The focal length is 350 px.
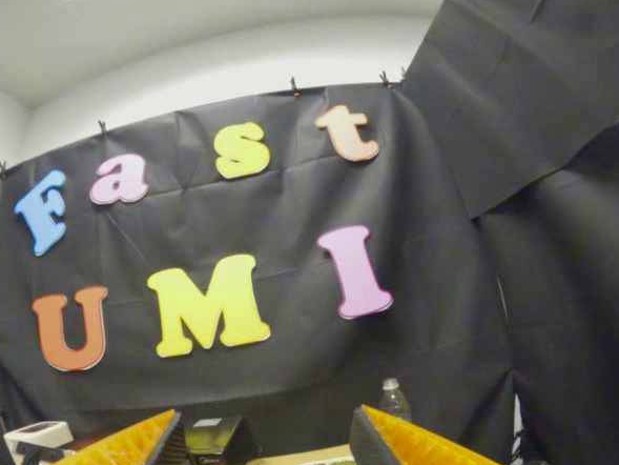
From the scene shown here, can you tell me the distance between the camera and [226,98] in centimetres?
139.7

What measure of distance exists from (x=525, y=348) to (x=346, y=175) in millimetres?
876

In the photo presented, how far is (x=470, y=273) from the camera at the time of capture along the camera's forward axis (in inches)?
40.04

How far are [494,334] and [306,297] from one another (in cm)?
62.9

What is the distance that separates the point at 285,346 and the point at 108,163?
1007mm

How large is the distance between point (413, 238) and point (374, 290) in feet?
0.827

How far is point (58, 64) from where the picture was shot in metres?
1.501

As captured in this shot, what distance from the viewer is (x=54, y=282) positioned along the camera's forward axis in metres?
0.927

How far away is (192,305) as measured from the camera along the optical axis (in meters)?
0.965

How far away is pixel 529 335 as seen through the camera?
801mm

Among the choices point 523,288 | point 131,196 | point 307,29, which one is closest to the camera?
point 523,288

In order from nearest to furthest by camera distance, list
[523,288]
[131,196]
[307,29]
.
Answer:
[523,288]
[131,196]
[307,29]

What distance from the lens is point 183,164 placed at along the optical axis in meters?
1.171

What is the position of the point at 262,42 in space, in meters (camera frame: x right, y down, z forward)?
(-0.235, -1.355, 1.772)

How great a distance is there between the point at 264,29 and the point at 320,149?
1398 mm

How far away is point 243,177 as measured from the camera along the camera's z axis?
116.5cm

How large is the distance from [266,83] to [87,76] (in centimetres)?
137.8

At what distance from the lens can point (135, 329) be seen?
90.6 centimetres

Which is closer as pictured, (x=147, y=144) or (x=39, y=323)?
(x=39, y=323)

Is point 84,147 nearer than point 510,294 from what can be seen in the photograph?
No

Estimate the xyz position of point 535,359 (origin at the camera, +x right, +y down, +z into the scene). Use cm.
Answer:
(68.2, 37.5, 75.8)

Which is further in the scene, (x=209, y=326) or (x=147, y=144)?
(x=147, y=144)

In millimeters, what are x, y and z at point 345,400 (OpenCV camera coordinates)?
(118, 540, 861)
